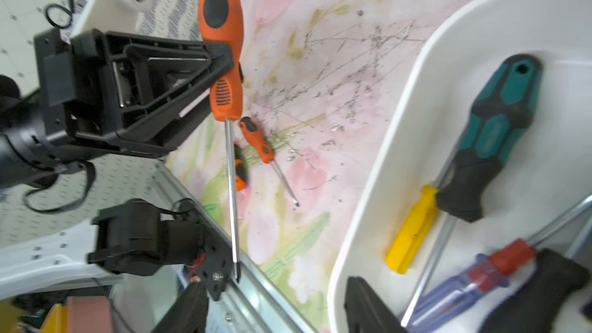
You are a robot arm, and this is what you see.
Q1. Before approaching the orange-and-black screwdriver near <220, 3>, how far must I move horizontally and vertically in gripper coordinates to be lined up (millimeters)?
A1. 37 millimeters left, then 92 millimeters up.

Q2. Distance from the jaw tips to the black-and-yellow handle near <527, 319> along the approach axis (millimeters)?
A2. 26 millimeters.

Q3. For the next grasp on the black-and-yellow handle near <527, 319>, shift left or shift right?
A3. Right.

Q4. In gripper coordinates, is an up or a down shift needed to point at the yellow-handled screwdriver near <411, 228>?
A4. Down.

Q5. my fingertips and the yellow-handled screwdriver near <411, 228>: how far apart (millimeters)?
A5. 149 millimeters.

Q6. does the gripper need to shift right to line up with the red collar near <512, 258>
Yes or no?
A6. Yes.

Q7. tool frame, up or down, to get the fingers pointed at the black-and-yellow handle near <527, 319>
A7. Down.

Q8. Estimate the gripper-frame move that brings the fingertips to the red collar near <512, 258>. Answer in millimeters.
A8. 146 millimeters right, then 38 millimeters down, then 50 millimeters forward.

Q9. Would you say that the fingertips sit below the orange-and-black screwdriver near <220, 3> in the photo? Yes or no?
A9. Yes.

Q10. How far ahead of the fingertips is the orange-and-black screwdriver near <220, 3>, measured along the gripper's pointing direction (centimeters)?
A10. 13.2 centimeters.

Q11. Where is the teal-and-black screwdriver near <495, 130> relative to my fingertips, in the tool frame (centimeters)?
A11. 14.1 centimeters right, then 2.5 centimeters up, then 8.8 centimeters forward.

